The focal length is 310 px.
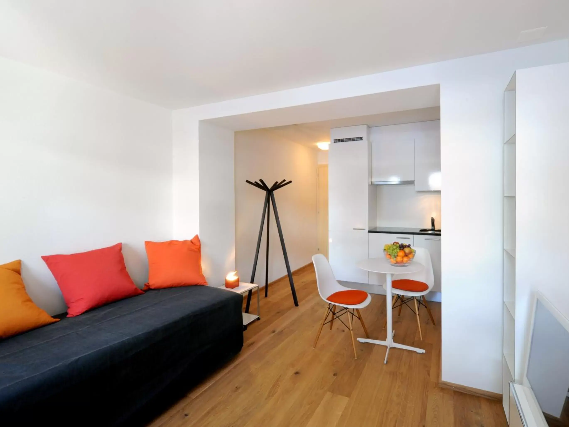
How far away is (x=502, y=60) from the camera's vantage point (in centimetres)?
214

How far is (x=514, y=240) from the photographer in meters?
2.03

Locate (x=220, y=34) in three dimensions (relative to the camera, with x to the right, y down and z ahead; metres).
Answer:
(-0.40, -1.11, 1.90)

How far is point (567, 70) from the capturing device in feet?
5.47

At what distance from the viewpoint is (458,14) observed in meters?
1.71

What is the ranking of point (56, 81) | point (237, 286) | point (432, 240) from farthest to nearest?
point (432, 240), point (237, 286), point (56, 81)

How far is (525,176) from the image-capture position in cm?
176

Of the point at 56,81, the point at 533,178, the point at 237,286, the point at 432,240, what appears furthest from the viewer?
the point at 432,240

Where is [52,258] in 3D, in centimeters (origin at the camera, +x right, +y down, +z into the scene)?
(-179, 35, 234)

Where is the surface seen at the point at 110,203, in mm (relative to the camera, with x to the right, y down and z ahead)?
(-1659, -96, 2898)

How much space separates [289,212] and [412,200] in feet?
6.69

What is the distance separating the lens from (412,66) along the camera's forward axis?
2.38m

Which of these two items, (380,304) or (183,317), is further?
(380,304)

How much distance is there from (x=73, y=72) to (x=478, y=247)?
340 cm

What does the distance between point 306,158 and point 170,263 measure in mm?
3978

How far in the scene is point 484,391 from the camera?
221 cm

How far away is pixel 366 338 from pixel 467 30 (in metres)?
2.67

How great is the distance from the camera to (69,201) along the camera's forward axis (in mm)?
2584

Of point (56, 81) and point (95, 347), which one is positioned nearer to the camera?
point (95, 347)

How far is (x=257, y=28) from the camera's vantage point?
1.84 meters

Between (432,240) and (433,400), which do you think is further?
(432,240)

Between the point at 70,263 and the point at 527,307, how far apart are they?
3.13 meters

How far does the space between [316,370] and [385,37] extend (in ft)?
8.25
